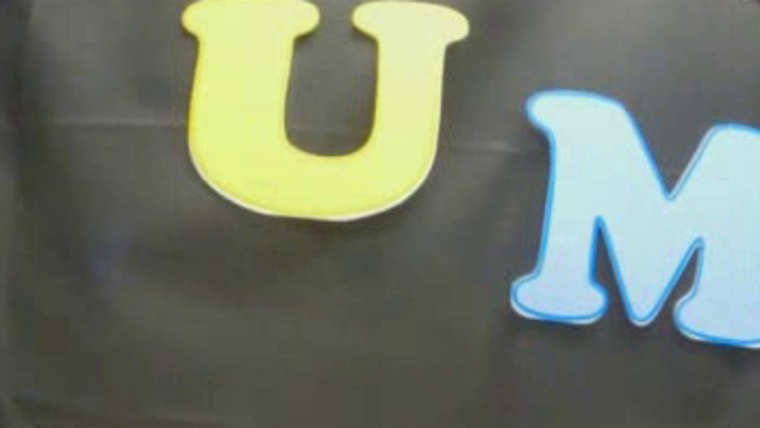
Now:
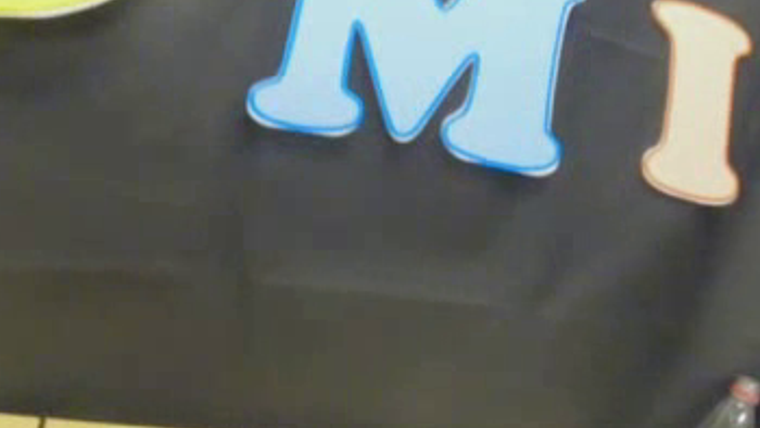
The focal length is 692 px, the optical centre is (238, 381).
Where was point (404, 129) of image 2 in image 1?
[643, 314]
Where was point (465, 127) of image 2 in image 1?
[694, 308]
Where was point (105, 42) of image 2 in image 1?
[388, 235]
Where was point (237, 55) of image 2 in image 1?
[500, 250]
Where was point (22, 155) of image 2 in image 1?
[330, 336]
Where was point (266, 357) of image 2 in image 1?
out of view
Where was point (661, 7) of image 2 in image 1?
out of view
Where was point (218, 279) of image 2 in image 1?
out of view
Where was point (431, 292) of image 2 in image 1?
out of view
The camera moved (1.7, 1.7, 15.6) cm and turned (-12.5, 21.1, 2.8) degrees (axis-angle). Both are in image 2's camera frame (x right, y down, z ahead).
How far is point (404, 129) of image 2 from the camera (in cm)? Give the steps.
Match in image 1: (643, 314)
Lens distortion: too large to triangulate
Depth by eye ≈ 70.2 cm
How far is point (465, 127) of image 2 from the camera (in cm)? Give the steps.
Match in image 1: (694, 308)
Lens distortion: too large to triangulate
Depth by eye ≈ 70.8 cm
